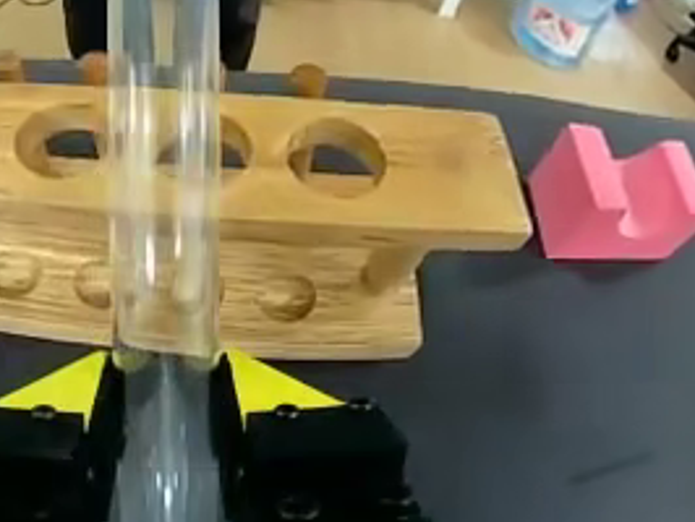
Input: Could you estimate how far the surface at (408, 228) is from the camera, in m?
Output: 0.113 meters
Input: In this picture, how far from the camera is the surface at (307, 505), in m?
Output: 0.074 meters
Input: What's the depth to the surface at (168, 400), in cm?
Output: 9.6 centimeters
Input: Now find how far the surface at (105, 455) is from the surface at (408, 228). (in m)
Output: 0.072 meters
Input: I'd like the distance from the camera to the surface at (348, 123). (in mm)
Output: 121 millimeters
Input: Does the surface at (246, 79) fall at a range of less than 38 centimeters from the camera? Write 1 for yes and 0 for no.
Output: 1
